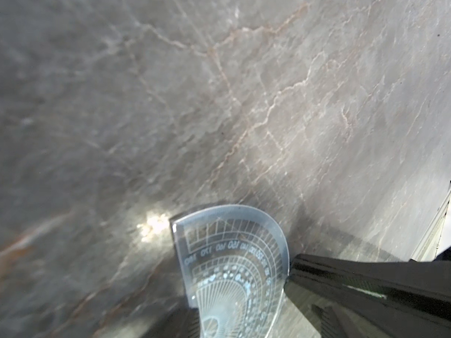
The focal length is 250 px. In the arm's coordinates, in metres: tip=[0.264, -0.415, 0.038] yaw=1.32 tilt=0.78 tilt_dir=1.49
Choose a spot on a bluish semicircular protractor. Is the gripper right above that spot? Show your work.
Bluish semicircular protractor: at (236, 266)
Where the gripper would land: (226, 292)
Gap right in the picture ≈ 0.006 m
Gap up in the picture ≈ 0.010 m
Picture right, in the arm's axes = (cos(yaw), sin(yaw)) = (cos(1.32), sin(1.32)) = (0.248, 0.969)
Picture up, in the arm's axes = (-sin(yaw), cos(yaw)) = (-0.969, 0.248)
Move = gap right × picture right + gap up × picture up = 0.006 × (0.248, 0.969) + 0.010 × (-0.969, 0.248) = (-0.008, 0.008) m
New position = tip + move = (0.264, -0.415) + (-0.008, 0.008) = (0.256, -0.407) m
Distance to move = √((-0.008)² + 0.008²) = 0.011 m
Lined up (within 0.02 m)? 0.011 < 0.02, so yes
